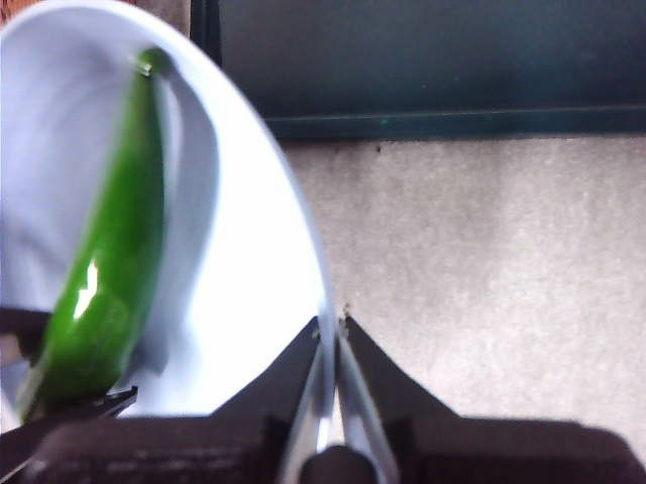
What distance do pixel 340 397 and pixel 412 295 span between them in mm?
115

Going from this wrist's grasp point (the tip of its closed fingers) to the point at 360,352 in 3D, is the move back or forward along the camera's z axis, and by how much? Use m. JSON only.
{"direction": "back", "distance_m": 0.018}

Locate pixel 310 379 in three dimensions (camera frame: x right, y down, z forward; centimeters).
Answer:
(-0.4, 2.9, 9.6)

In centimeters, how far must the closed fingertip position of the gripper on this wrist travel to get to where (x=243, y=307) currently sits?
4.7

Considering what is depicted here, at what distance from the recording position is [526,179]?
0.20 m

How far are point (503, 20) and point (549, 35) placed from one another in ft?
0.07

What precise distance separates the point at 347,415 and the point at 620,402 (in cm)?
14.1

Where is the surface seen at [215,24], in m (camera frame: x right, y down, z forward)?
(-0.070, -0.131, 0.278)

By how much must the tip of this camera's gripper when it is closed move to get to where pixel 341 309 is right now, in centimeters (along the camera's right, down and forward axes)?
(0.5, 0.8, 12.6)

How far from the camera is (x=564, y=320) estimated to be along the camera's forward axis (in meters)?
0.20

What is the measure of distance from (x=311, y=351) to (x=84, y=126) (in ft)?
0.44

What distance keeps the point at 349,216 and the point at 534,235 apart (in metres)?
0.09

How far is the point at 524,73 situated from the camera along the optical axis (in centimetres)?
19.6

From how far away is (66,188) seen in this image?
0.19 metres

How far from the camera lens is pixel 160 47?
143 millimetres

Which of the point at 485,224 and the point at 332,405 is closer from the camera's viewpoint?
the point at 332,405

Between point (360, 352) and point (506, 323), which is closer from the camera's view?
point (360, 352)

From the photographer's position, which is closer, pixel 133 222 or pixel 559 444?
pixel 559 444

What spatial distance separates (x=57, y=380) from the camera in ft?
0.55

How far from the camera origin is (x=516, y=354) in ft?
0.68

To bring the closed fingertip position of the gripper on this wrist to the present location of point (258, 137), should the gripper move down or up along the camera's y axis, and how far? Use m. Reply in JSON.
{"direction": "up", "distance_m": 0.059}

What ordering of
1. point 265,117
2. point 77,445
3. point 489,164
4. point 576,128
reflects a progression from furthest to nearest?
point 265,117 → point 489,164 → point 576,128 → point 77,445

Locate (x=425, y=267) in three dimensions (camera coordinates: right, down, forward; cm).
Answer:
(4.7, 1.3, 22.5)

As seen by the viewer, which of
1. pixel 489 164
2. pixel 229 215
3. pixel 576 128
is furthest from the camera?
pixel 489 164

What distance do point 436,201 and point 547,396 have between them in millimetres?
100

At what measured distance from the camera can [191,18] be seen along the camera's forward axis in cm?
28.6

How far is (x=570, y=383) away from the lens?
0.644 feet
